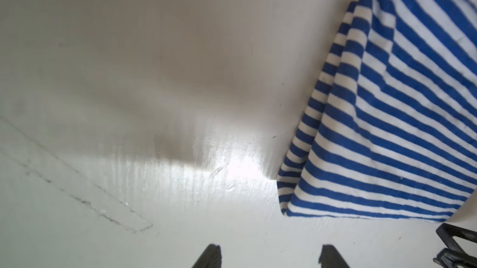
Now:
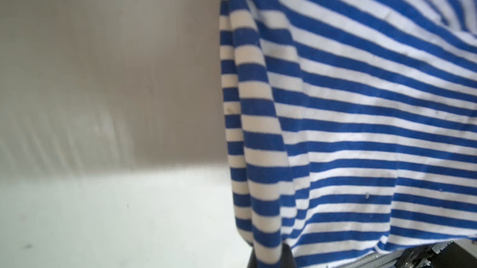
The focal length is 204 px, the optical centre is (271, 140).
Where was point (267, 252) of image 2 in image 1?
moved
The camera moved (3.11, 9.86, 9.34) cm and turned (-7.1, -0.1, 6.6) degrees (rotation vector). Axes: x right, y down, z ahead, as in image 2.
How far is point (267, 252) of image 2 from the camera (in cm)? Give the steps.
Same point in image 1: it moved, so can't triangulate
Depth: about 6.7 cm
